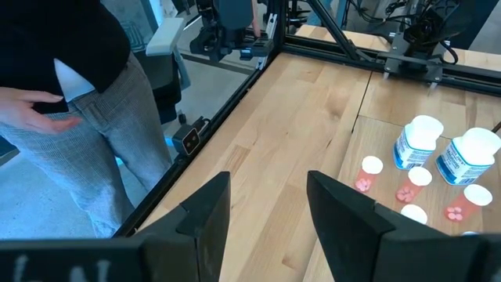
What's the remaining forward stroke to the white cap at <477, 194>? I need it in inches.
6.7
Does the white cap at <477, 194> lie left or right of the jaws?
right
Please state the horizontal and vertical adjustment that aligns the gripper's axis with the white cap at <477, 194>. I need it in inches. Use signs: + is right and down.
10.8, 4.6
